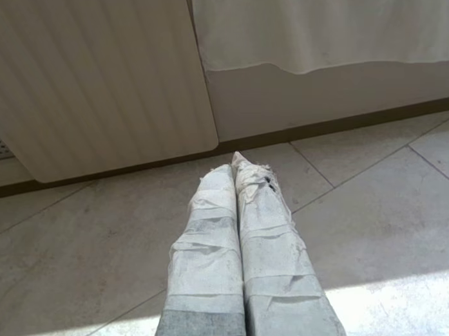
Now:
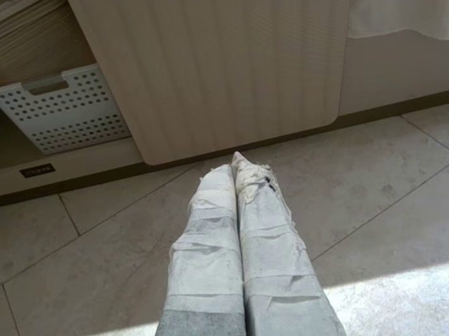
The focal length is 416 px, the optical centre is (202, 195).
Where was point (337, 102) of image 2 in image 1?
[214, 129]
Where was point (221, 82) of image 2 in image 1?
[88, 109]
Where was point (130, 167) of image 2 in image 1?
[23, 183]
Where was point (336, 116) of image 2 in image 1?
[218, 142]
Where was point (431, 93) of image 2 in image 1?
[313, 123]
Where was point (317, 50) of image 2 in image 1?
[175, 82]
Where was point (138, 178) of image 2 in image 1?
[36, 193]
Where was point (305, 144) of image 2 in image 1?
[194, 167]
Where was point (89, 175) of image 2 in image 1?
out of view
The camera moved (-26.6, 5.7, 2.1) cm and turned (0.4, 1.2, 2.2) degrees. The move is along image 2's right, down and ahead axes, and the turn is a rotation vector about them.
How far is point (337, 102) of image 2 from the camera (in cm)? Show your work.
Same point in image 1: (214, 129)
Lens distortion: small
Corrected for the turn = (214, 129) rotated by (-0.4, -1.2, -2.2) degrees = (203, 132)
Shift in x = 203 - 337 = -134 px
Pixels from centre = 203 - 202 = 1 px
Depth = (focal length * move right - pixels from centre * move ahead) / shift = (416 * (-26.6) - 1 * 2.1) / (-134) = (-11065.6 - 2.1) / (-134) = -11067.7 / (-134) = 82.6 cm
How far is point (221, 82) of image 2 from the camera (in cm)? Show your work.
Same point in image 1: (88, 109)
Lens distortion: small
Corrected for the turn = (88, 109) rotated by (-0.4, -1.2, -2.2) degrees = (76, 116)
Shift in x = 76 - 221 = -145 px
Pixels from centre = 76 - 202 = -126 px
Depth = (focal length * move right - pixels from centre * move ahead) / shift = (416 * (-26.6) - (-126) * 2.1) / (-145) = (-11065.6 - (-264.6)) / (-145) = -10801 / (-145) = 74.5 cm
